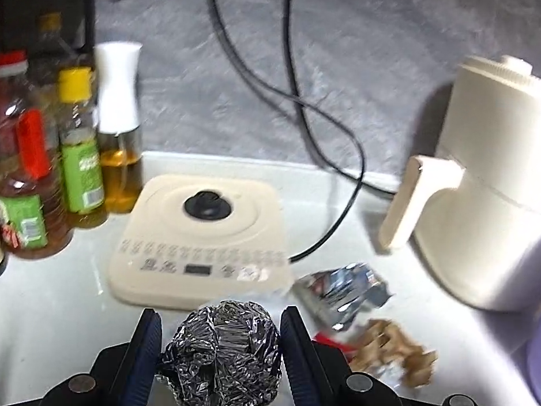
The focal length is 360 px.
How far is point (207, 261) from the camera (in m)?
0.33
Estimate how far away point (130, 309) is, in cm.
30.9
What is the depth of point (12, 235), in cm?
33.2
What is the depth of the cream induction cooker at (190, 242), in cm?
36.4
